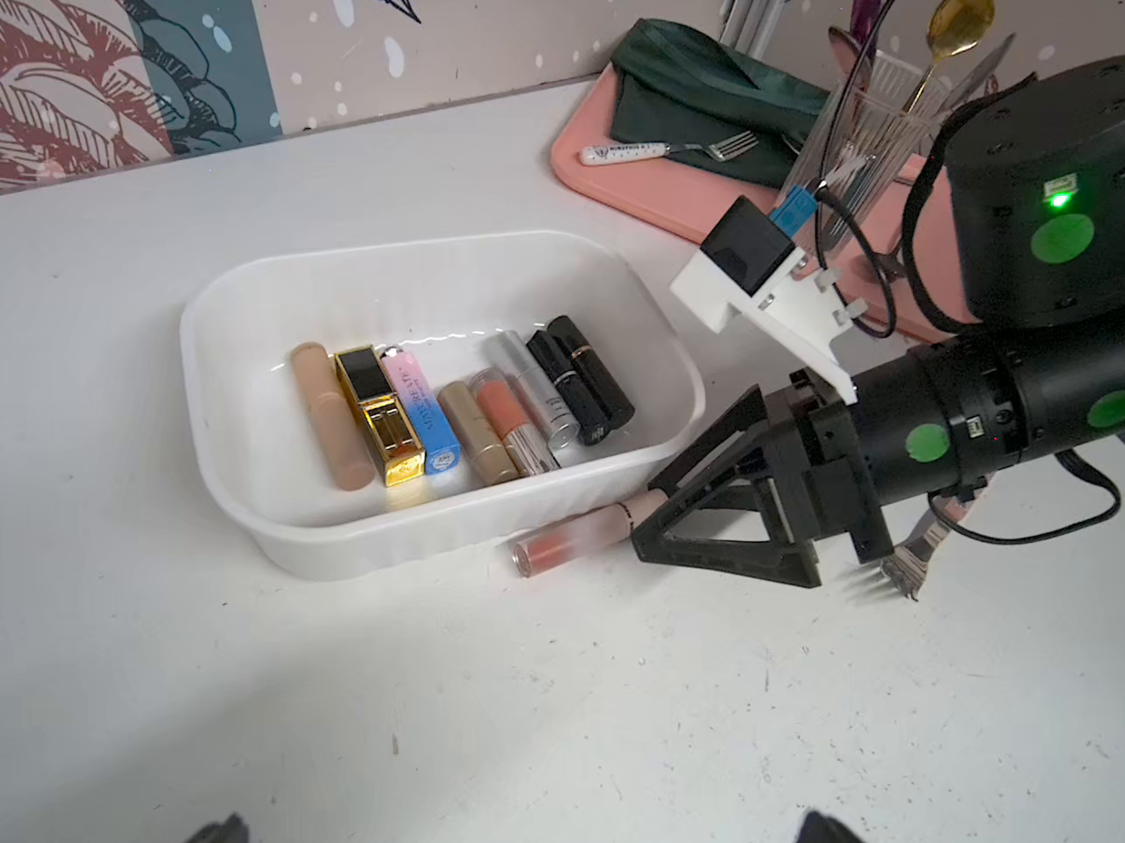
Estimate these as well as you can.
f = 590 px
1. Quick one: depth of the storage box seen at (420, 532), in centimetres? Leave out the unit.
27.2
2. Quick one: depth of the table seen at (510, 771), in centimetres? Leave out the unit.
26.3
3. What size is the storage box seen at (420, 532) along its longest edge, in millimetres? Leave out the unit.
248
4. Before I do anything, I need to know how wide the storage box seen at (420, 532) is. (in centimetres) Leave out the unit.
16.4
